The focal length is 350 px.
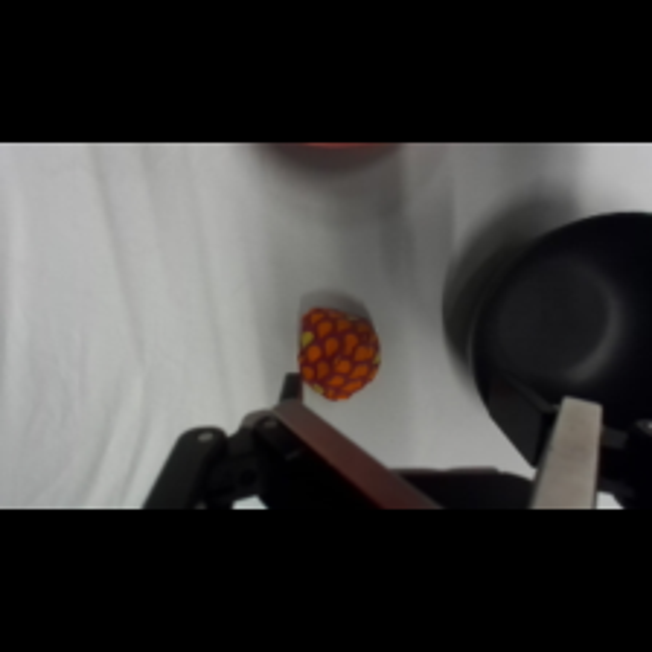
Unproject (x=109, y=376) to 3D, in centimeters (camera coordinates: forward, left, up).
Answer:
(32.1, 19.9, -4.3)

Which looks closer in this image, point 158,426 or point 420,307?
point 420,307

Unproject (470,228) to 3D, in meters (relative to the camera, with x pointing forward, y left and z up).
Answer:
(0.279, -0.113, 0.081)

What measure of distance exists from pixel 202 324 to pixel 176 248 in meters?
0.066

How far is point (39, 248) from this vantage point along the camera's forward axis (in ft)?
0.961

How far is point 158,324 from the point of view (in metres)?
0.307

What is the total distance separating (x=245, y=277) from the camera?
11.58 inches

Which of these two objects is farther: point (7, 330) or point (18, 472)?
point (18, 472)

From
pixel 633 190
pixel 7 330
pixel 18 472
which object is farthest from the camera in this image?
pixel 18 472

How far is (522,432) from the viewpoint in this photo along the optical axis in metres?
0.125

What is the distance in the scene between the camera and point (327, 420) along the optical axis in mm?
326

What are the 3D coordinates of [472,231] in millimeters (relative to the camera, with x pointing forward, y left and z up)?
(279, -116, 79)

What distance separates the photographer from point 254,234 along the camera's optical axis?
0.935ft

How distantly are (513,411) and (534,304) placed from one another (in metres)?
0.194

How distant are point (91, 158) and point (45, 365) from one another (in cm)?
18.7

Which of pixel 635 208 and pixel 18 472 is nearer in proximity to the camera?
pixel 635 208

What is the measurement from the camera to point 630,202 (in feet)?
0.886

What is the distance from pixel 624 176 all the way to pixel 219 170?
30.8cm

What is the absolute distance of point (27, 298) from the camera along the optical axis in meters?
0.304

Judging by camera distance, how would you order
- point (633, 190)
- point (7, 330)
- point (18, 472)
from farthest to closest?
point (18, 472) > point (7, 330) > point (633, 190)

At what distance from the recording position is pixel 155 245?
0.951ft

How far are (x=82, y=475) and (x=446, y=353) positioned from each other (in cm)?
37.0

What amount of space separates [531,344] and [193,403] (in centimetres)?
30.2
